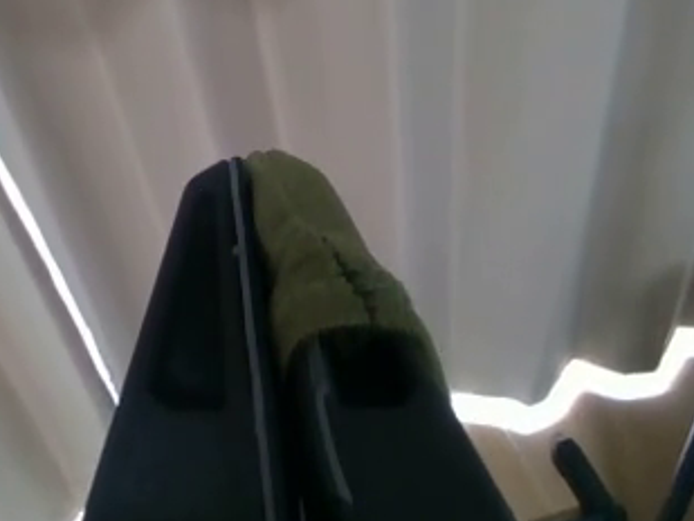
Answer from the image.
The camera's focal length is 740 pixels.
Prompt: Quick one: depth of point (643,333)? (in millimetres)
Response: 1157

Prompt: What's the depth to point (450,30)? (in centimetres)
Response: 71.3

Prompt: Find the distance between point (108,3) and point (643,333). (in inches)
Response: 35.3

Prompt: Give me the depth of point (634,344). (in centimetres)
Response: 116.9

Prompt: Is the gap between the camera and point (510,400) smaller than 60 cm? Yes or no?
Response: no

